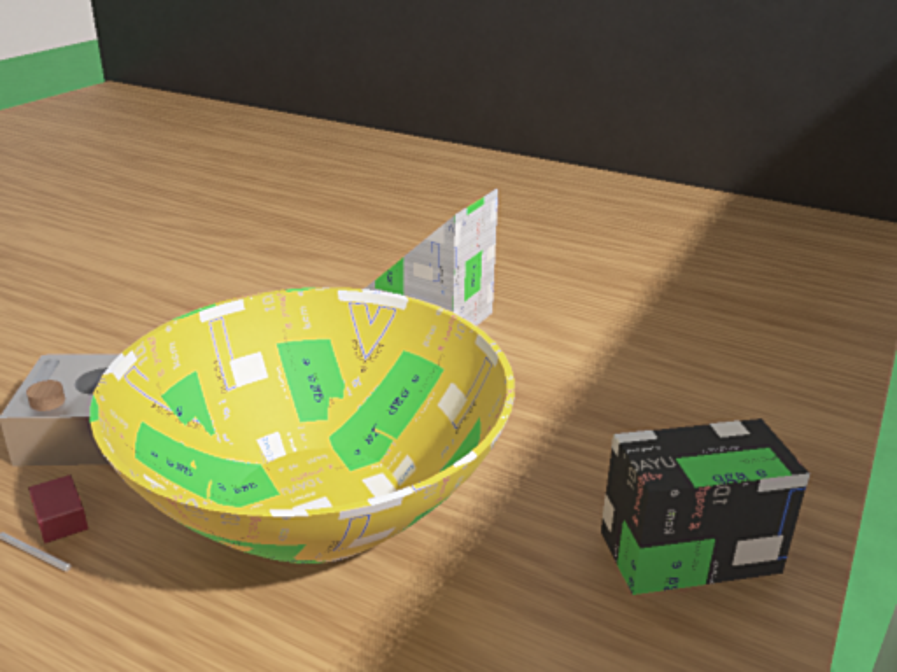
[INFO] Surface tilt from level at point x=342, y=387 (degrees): 51
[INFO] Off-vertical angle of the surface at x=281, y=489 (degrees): 90
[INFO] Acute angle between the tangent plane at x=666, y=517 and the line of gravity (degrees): 0
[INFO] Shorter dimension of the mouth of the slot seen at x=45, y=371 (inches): 0.5
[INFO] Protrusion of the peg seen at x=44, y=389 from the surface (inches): 0.4
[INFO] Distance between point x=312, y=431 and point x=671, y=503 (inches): 10.5
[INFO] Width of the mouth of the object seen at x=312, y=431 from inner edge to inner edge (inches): 9.6
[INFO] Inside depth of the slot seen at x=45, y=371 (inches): 0.2
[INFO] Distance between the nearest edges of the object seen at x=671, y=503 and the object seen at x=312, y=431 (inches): 2.5
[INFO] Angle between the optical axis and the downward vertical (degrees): 61
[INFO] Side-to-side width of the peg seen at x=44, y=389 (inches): 0.9
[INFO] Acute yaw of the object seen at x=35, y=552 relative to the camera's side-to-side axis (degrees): 28
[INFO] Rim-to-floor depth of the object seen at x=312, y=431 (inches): 3.7
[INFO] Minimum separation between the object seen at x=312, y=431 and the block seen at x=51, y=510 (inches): 2.2
